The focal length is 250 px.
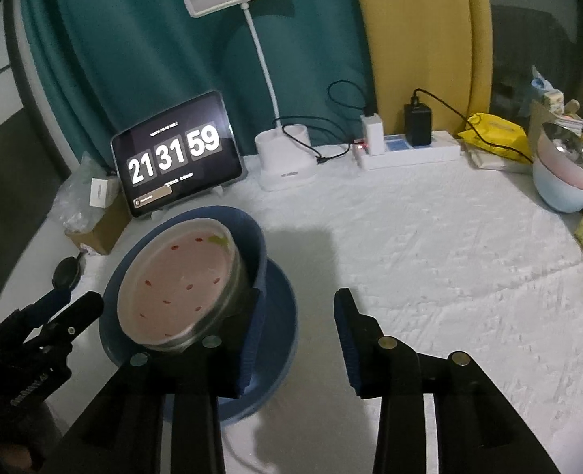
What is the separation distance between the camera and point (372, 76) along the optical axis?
14.41 inches

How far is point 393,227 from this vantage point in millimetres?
292

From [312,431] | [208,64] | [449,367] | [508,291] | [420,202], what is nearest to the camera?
[449,367]

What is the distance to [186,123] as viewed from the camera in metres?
0.396

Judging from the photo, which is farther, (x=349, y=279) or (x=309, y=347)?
(x=349, y=279)

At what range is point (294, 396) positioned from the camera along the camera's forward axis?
0.187 metres

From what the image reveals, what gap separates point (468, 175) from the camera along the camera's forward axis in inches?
12.53

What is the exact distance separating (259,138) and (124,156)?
0.275 metres

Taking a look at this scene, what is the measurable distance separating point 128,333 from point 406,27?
49.7 cm

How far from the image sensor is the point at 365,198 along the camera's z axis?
1.121ft

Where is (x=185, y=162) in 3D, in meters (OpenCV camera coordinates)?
(-0.194, -0.135, 0.415)

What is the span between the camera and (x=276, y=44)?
1.026ft

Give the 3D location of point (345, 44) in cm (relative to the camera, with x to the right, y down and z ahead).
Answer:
(9.0, -32.9, 32.6)

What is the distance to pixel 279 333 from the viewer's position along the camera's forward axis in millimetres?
193

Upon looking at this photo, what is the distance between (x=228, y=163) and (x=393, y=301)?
35.0 centimetres

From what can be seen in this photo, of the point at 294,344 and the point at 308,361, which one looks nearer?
the point at 294,344

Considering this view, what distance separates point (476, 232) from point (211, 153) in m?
0.436

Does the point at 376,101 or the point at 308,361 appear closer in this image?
the point at 308,361

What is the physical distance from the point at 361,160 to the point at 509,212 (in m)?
0.252

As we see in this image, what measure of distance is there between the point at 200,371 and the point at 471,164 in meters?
0.460

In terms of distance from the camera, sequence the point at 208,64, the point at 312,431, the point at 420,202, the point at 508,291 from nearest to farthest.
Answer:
the point at 312,431 < the point at 508,291 < the point at 420,202 < the point at 208,64

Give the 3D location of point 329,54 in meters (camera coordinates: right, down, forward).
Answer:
(0.062, -0.308, 0.339)

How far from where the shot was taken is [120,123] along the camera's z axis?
448 mm
